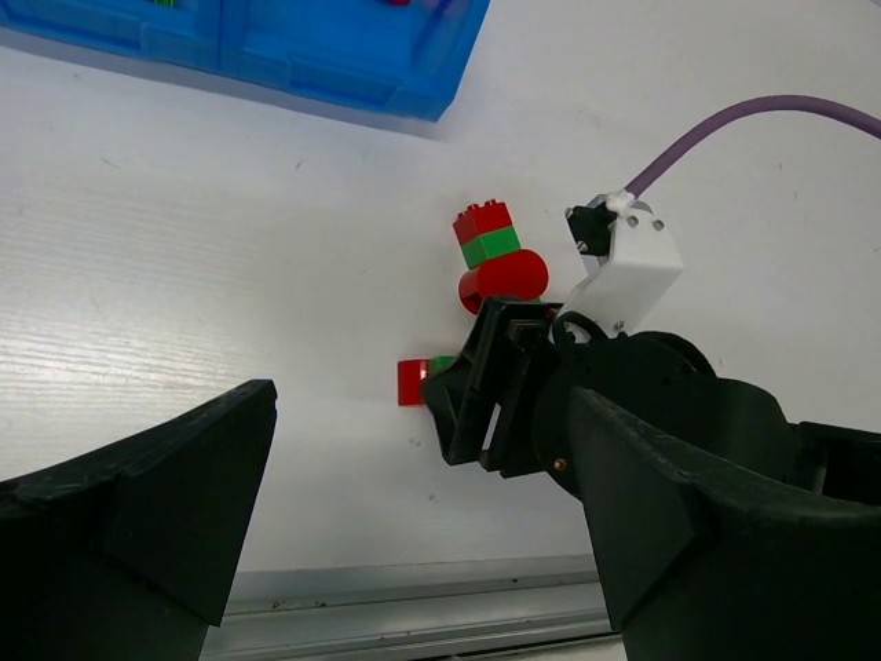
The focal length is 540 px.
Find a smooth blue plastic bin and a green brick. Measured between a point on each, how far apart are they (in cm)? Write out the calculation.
Smooth blue plastic bin: at (355, 58), depth ≈ 34.6 cm
Green brick: at (493, 244), depth ≈ 39.7 cm
Gap across the image ≈ 14.5 cm
Depth gap = 39.7 - 34.6 = 5.1 cm
Distance = √(gap across the image² + depth gap²) = √(14.5² + 5.1²) = 15.4 cm
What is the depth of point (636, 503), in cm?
9.7
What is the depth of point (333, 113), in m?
0.40
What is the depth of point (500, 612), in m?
0.40
